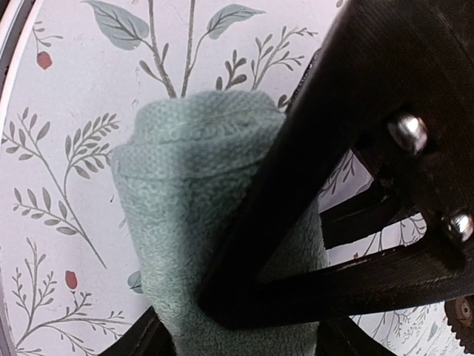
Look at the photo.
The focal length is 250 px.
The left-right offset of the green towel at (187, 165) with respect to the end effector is 1 cm left.
